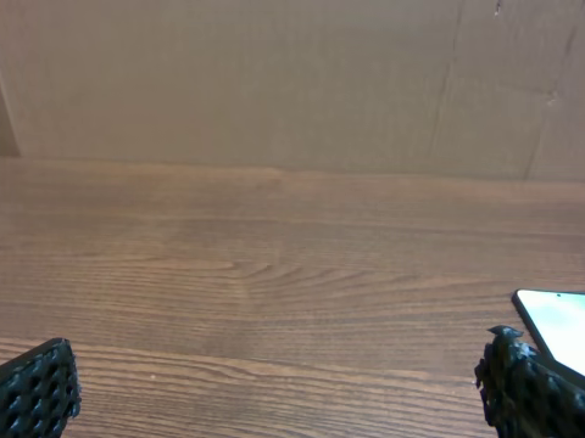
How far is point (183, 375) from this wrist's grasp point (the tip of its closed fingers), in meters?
0.219

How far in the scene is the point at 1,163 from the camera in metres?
0.621

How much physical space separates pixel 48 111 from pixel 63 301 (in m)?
0.390

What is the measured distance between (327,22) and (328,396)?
0.448m

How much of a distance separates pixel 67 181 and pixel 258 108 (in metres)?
0.301

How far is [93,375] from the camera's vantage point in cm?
28.1

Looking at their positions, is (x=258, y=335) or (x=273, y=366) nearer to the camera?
(x=273, y=366)

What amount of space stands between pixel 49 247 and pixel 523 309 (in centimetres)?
47.2

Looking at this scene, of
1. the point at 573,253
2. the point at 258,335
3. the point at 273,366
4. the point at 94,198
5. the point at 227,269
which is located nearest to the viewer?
the point at 273,366

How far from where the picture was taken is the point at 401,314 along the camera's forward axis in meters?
0.347

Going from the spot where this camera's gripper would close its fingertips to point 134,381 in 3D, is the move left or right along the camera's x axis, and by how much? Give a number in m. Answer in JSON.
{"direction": "left", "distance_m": 0.107}

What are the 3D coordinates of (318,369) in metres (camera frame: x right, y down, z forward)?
(0.019, 0.111, 0.294)

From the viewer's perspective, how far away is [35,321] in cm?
32.4

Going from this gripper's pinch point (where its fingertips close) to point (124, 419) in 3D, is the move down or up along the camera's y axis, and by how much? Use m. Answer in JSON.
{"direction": "down", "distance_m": 0.099}

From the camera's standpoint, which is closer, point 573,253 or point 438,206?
point 573,253

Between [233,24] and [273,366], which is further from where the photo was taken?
[233,24]

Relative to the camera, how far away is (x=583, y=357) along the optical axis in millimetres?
303

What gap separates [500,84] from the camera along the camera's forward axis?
54.8 centimetres

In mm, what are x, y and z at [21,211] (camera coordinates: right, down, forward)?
(-349, -10, 486)

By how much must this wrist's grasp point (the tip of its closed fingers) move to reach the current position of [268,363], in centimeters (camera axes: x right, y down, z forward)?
(-1.1, 7.5, 20.3)

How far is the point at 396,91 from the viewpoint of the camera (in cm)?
55.7

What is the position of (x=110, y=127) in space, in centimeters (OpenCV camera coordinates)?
(-28.6, -14.4, 60.4)

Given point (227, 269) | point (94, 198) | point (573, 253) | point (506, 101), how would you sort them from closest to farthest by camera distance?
1. point (227, 269)
2. point (573, 253)
3. point (94, 198)
4. point (506, 101)

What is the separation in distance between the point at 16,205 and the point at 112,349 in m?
0.322

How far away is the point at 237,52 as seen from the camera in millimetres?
539

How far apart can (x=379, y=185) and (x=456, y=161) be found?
5.20 inches

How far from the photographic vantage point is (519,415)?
8.2 centimetres
